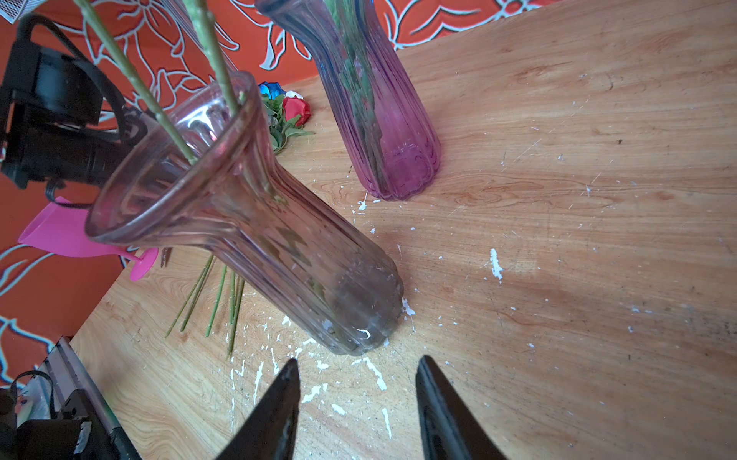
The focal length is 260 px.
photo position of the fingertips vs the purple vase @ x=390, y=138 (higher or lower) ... lower
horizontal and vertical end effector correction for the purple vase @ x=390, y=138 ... right: 3 centimeters, up: 4 centimeters
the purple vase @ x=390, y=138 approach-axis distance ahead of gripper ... 22 centimeters
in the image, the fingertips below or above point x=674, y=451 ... above
